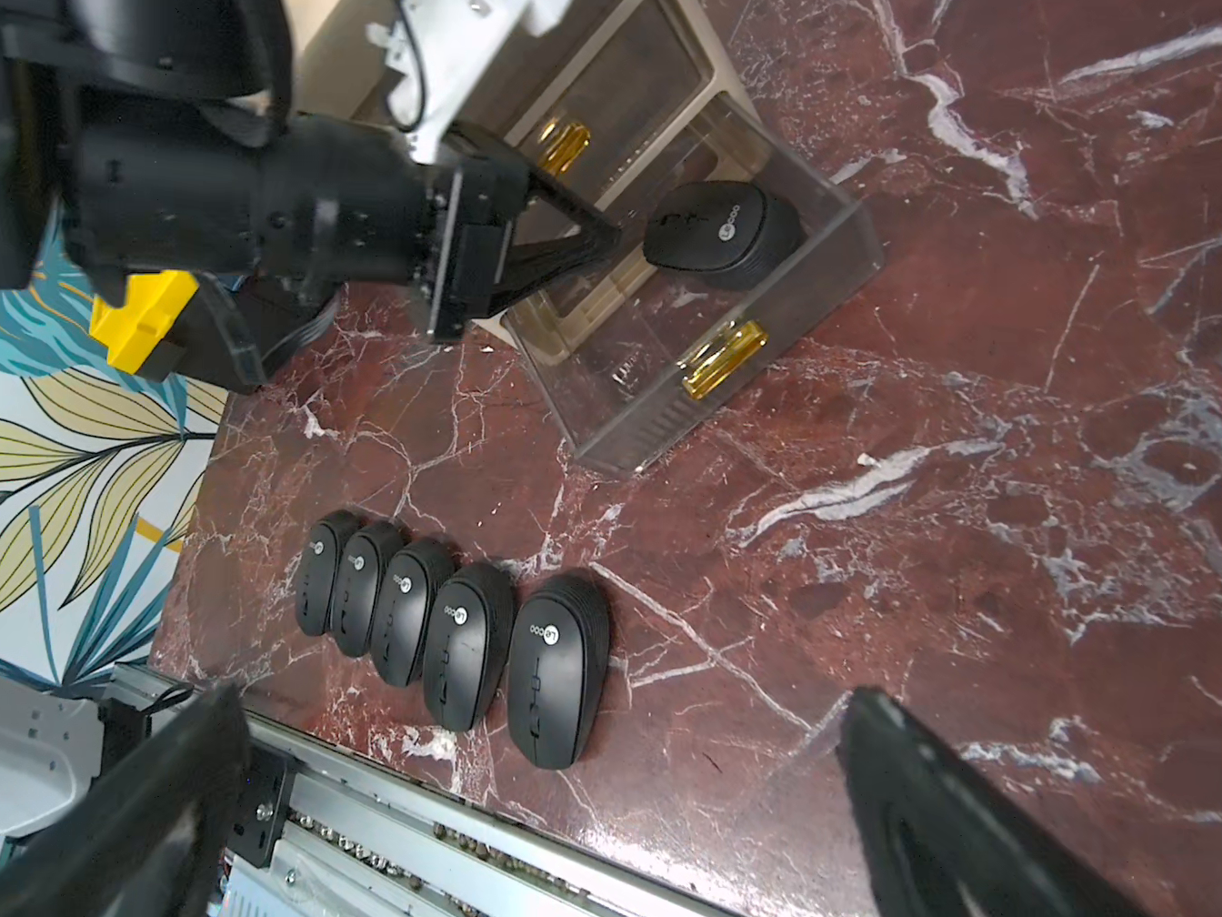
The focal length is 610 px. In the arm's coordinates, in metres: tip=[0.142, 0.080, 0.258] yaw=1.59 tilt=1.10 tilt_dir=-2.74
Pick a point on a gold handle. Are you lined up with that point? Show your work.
Gold handle: at (718, 357)
Spot straight below the gripper: (875, 731)
Gap right in the image ~ -0.026 m
Gap up in the image ~ 0.161 m
Image right, in the arm's axes = (cos(yaw), sin(yaw)) = (cos(1.59), sin(1.59)) = (-0.019, 1.000)
Image up, in the arm's axes = (-sin(yaw), cos(yaw)) = (-1.000, -0.019)
Move = gap right * image right + gap up * image up = -0.026 * (-0.019, 1.000) + 0.161 * (-1.000, -0.019) = (-0.161, -0.029) m
New position = tip + move = (0.142, 0.080) + (-0.161, -0.029) = (-0.019, 0.051) m
Length of the move = sqrt((-0.161)**2 + (-0.029)**2) = 0.164 m
Lined up (within 0.02 m)? 0.164 >= 0.02, so no
